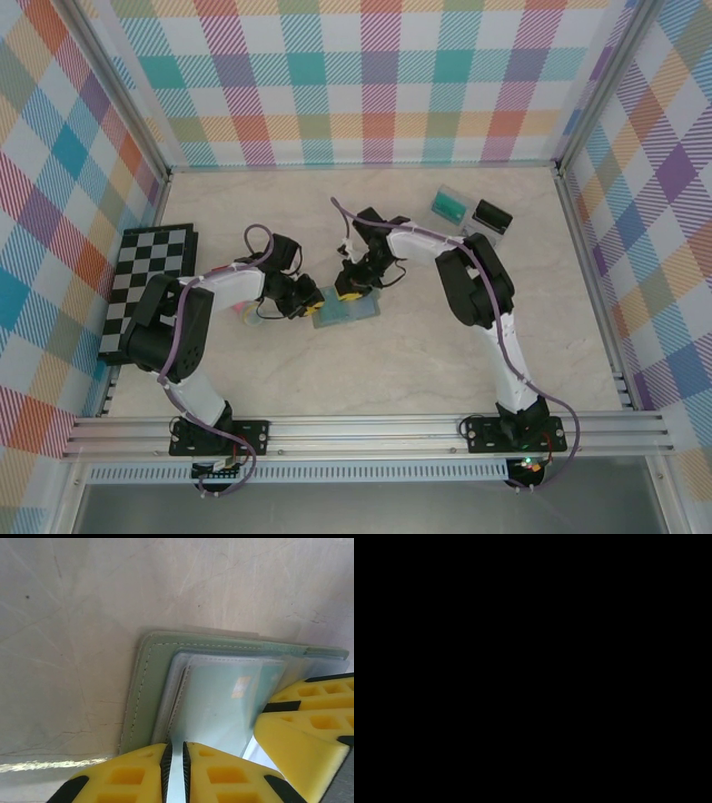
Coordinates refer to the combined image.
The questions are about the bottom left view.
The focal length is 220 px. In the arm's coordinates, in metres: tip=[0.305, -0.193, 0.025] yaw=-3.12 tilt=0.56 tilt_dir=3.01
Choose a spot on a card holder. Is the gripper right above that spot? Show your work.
Card holder: at (147, 687)
Going straight down, the gripper lands at: (171, 747)
Offset right in the image ≈ -0.008 m
Offset up in the image ≈ 0.033 m
Image right, in the arm's axes = (cos(yaw), sin(yaw)) = (cos(-3.12), sin(-3.12)) = (-1.000, -0.022)
Image up, in the arm's axes = (-sin(yaw), cos(yaw)) = (0.022, -1.000)
Move = offset right * image right + offset up * image up = -0.008 * (-1.000, -0.022) + 0.033 * (0.022, -1.000) = (0.009, -0.033) m
Goal = tip + move = (0.305, -0.193) + (0.009, -0.033) = (0.314, -0.226) m
Length of the move = sqrt(0.009^2 + (-0.033)^2) = 0.034 m
Lined up (within 0.02 m)? 0.034 >= 0.02, so no
